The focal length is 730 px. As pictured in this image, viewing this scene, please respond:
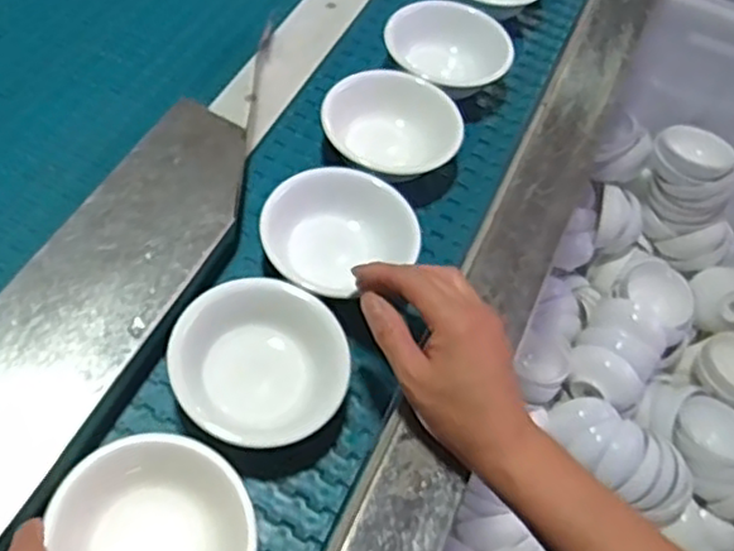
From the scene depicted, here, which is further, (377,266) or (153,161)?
(153,161)

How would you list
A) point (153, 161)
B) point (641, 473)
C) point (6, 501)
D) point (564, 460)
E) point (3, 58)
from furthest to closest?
point (641, 473) > point (3, 58) > point (153, 161) > point (564, 460) > point (6, 501)

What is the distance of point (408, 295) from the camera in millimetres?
445

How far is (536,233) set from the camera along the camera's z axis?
0.556 m

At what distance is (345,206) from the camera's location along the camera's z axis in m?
0.539

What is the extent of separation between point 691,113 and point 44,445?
45.82 inches

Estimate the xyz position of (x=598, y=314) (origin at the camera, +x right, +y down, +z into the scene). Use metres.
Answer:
(0.365, 0.059, 1.261)

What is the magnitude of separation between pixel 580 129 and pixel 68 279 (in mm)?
416

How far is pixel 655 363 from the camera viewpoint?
1.204m

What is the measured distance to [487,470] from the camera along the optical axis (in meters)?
0.424

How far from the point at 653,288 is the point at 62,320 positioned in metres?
1.042

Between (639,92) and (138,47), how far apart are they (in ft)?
2.987

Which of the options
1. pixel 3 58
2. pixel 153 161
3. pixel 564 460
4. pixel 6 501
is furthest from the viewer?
pixel 3 58

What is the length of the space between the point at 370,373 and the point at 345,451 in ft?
0.192

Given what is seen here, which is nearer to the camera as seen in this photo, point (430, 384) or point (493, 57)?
point (430, 384)

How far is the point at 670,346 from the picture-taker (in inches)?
47.53

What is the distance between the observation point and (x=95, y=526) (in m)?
0.400

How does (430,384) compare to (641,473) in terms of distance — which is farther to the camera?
(641,473)

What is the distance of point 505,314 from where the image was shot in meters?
0.518

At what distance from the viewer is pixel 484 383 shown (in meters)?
0.423

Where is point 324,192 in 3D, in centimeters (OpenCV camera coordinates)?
(-3.3, -6.1, 53.6)

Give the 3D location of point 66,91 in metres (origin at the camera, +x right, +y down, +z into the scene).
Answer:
(-0.265, -0.162, 0.607)

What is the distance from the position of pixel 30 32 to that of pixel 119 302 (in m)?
0.338
